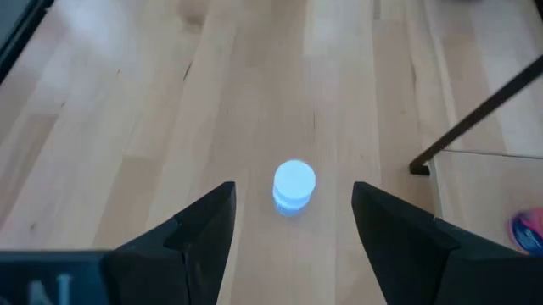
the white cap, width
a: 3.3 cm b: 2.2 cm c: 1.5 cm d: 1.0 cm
a
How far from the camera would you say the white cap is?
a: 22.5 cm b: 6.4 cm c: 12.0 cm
a
